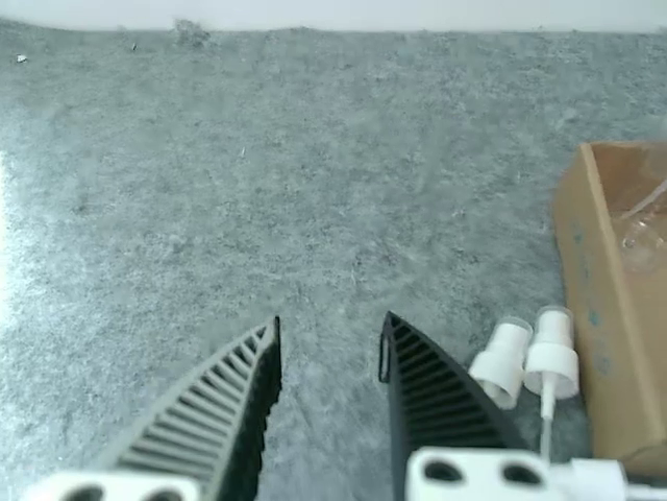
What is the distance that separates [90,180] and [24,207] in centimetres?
4.6

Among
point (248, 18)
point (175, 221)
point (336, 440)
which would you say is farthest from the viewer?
point (248, 18)

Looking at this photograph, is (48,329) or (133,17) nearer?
(48,329)

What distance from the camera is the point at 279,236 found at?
0.308m

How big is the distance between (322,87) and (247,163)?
0.108 meters

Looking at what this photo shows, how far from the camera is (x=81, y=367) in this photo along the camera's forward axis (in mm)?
260

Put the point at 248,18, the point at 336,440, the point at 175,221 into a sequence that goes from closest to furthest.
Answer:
the point at 336,440 < the point at 175,221 < the point at 248,18

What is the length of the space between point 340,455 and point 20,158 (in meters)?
0.320

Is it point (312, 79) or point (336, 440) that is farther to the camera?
point (312, 79)

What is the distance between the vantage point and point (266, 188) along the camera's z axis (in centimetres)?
33.6

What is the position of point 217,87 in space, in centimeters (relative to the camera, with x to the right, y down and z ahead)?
(-10.0, -14.4, 40.9)

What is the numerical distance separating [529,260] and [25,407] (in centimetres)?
29.3

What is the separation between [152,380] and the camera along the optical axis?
0.827 feet

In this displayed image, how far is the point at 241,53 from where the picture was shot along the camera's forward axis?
436mm

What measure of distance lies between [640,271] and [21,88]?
492 millimetres

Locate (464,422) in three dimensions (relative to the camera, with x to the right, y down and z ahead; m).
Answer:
(0.025, 0.032, 0.088)

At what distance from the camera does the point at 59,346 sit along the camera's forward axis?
26.7 cm

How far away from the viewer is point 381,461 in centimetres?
22.0

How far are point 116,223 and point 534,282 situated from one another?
10.66 inches

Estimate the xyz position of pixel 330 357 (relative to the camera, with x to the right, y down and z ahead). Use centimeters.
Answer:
(-0.1, 5.6, 25.3)

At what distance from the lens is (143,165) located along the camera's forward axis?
352mm

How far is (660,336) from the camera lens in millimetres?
252
